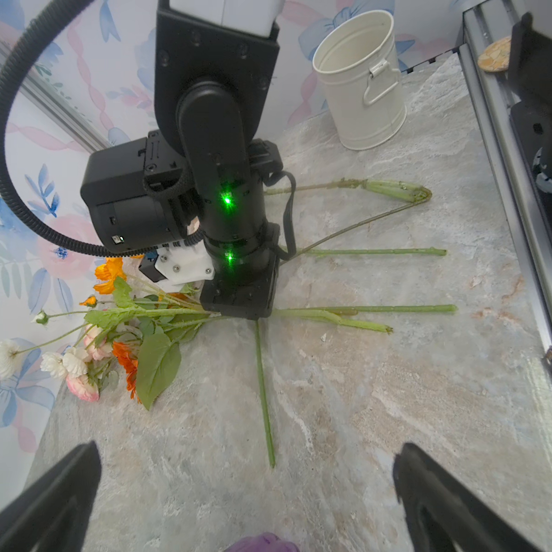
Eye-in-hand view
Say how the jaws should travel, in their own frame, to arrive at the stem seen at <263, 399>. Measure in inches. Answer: right 0.9, then down 7.2, then forward 7.9
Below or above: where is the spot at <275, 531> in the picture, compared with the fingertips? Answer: Below
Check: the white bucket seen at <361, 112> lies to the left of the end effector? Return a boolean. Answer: False
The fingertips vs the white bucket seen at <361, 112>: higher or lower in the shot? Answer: Lower
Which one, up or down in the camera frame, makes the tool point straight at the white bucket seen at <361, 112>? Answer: up
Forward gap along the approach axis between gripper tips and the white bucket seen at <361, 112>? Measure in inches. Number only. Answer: 14.8
